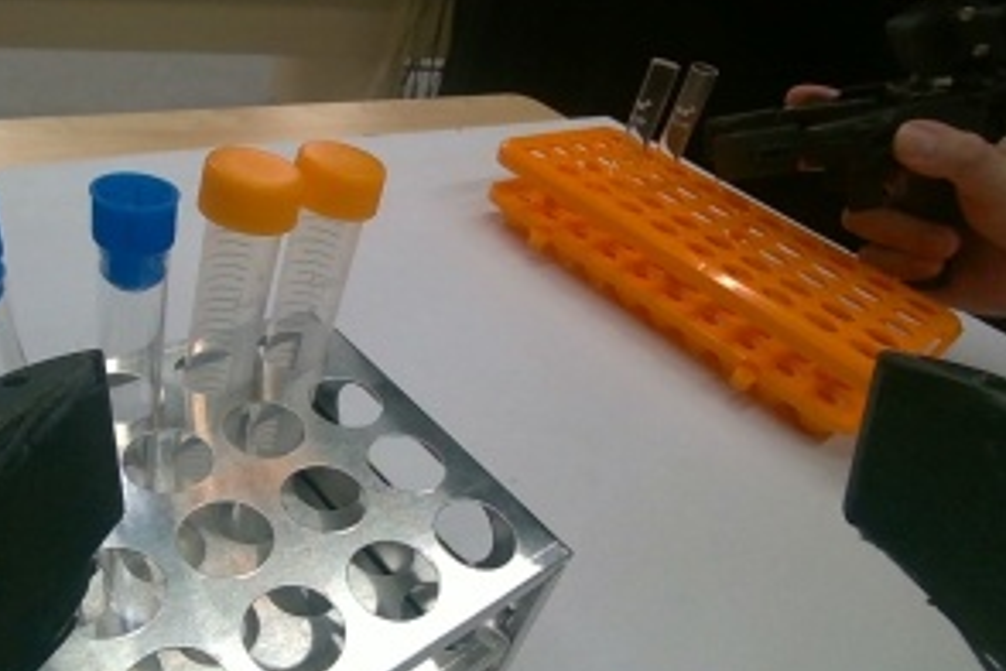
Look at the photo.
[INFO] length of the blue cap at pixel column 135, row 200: 2.3 cm
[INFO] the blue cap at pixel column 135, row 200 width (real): 1.4 cm
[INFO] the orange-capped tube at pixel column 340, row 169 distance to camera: 16.4 cm
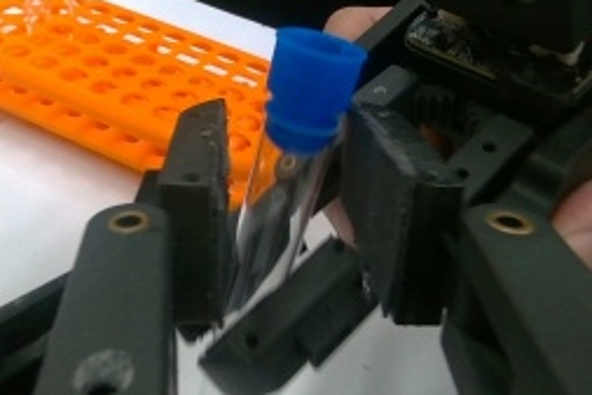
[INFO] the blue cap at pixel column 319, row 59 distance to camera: 8.3 cm
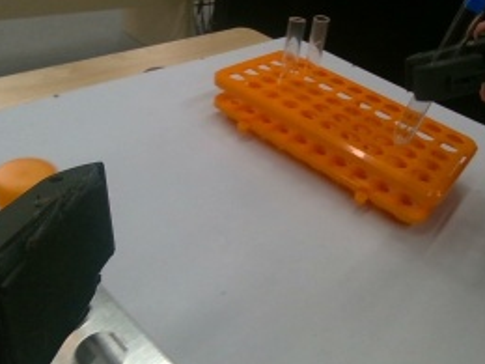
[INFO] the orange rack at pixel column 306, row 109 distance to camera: 37.8 cm
